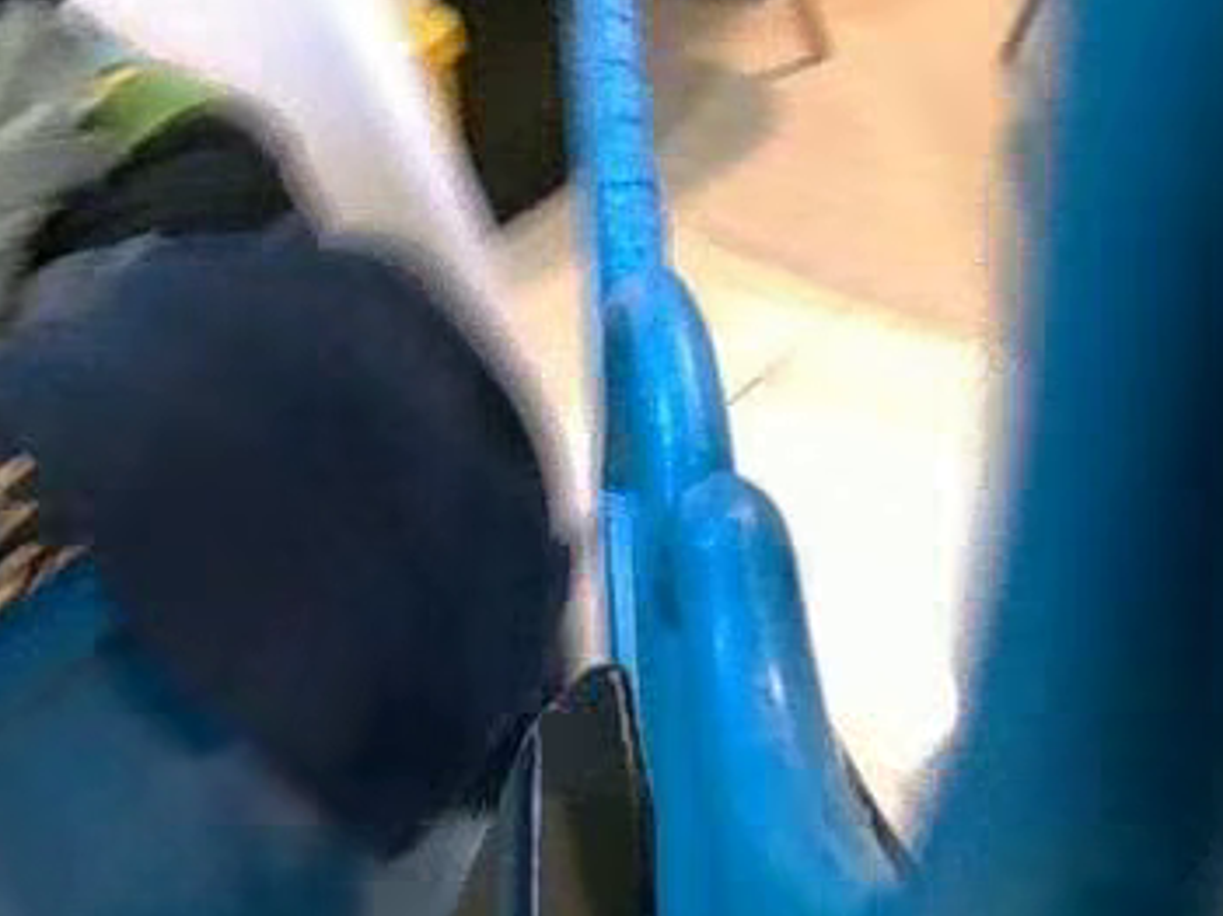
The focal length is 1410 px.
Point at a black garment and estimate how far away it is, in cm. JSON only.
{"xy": [281, 449], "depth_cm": 28.9}
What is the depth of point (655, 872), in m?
0.08
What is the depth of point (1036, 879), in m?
0.05
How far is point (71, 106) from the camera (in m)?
0.34
